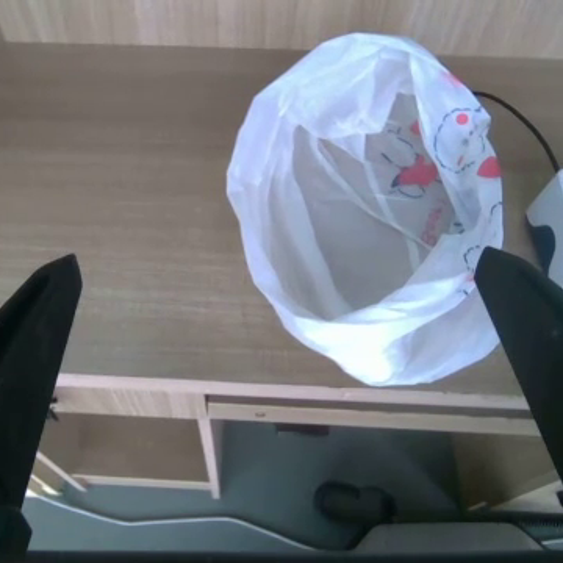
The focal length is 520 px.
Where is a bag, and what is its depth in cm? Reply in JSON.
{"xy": [365, 190], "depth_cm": 54.3}
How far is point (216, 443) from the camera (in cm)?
76.1
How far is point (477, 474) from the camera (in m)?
0.978
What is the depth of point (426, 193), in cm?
53.5
